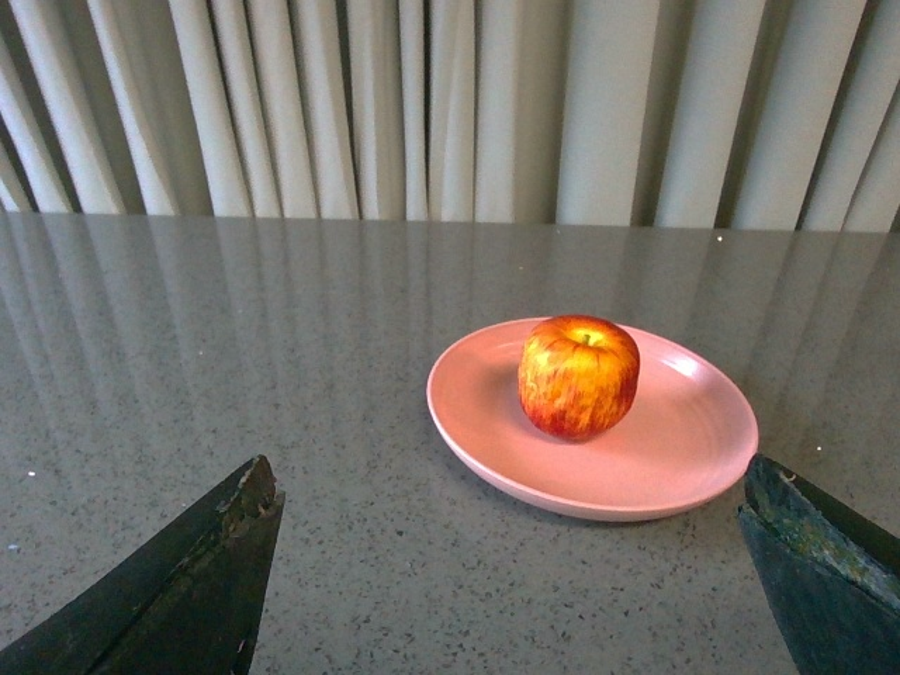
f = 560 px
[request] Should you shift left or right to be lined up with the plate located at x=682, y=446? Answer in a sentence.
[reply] Relative to the end effector, the plate located at x=682, y=446 falls on the right.
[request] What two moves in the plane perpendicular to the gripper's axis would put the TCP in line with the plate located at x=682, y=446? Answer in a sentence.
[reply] To center the plate located at x=682, y=446 on the tool axis, the gripper moves 5.1 inches to the right and 5.9 inches down.
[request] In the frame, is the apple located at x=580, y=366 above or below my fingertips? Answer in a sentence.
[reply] In the frame, the apple located at x=580, y=366 is above the fingertips.
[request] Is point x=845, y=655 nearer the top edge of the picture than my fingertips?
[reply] No.
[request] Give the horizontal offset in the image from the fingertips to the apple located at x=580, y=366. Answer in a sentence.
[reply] With respect to the gripper tips, the lateral displacement of the apple located at x=580, y=366 is 2.4 inches to the right.
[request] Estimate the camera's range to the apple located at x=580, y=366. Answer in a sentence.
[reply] From where the picture was taken, the apple located at x=580, y=366 is about 11.9 inches away.
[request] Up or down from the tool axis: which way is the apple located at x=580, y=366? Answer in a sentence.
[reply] In the gripper frame, pointing straight at the apple located at x=580, y=366 requires the gripper to move down.
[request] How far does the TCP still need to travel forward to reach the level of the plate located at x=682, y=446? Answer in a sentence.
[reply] The axial distance from the jaws to the plate located at x=682, y=446 is 7.1 inches.
